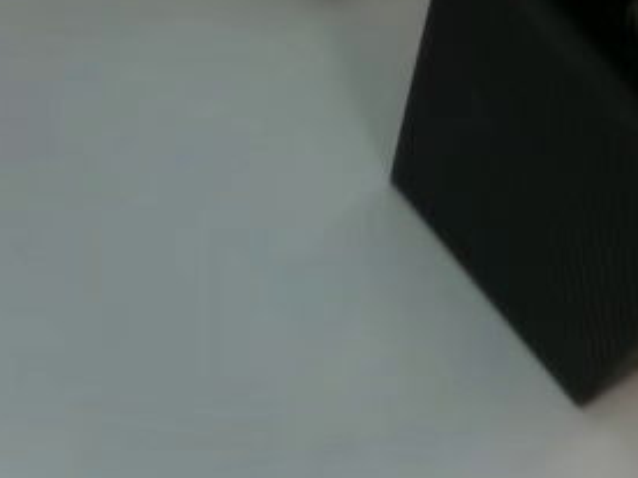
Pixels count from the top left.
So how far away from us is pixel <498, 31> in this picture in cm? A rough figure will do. Maybe 24 centimetres.
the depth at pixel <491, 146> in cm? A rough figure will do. That's 27 centimetres.
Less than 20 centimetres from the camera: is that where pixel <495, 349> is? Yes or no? No.
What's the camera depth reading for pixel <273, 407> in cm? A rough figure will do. About 31 centimetres.
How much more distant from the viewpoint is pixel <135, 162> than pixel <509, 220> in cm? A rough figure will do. Depth difference is 5 centimetres.
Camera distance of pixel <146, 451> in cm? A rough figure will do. Its depth is about 30 centimetres.
